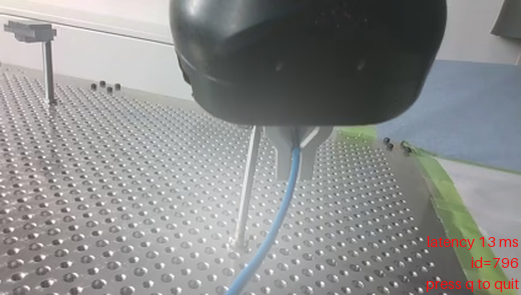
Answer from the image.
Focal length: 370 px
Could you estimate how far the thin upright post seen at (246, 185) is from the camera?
294 mm
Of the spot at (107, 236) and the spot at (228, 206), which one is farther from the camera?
The spot at (228, 206)
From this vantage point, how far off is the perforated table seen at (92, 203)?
337 mm
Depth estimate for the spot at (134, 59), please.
1154 mm
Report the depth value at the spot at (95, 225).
312 mm
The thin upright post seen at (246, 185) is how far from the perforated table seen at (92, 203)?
148 mm
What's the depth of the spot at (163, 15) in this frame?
1357 mm
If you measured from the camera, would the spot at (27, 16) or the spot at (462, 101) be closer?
The spot at (462, 101)
